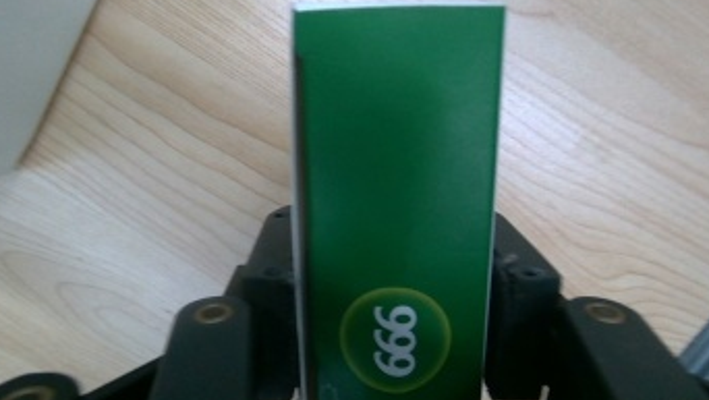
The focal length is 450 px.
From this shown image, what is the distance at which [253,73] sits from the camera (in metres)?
0.20

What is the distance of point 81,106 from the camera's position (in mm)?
197

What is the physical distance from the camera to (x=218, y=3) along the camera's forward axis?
0.624 feet

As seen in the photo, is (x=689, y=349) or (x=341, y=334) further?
(x=689, y=349)

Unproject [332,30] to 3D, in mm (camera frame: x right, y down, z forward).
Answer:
(-3, -24, 65)

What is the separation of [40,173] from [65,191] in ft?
0.04

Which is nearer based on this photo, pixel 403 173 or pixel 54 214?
pixel 403 173

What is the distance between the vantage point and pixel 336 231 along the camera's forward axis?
0.236 feet

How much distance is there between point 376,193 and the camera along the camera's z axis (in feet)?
0.23

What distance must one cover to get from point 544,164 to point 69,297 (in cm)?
23.2

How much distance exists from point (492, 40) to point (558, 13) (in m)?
0.15

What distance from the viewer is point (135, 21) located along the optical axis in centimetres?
19.1

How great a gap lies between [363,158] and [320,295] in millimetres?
24

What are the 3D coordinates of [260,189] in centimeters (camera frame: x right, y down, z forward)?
(-4.3, -0.5, 20.4)

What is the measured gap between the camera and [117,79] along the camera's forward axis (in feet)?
0.64

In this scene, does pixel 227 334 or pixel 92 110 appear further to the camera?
pixel 92 110

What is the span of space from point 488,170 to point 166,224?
17.5 centimetres

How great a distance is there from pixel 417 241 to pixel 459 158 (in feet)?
0.05

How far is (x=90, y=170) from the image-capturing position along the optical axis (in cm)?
20.2

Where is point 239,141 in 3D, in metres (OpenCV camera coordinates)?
(-0.051, -0.026, 0.201)

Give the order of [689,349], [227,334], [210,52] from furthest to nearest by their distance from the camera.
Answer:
[689,349], [210,52], [227,334]

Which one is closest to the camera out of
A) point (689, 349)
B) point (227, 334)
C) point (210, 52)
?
point (227, 334)

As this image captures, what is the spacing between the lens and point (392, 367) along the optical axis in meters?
0.08
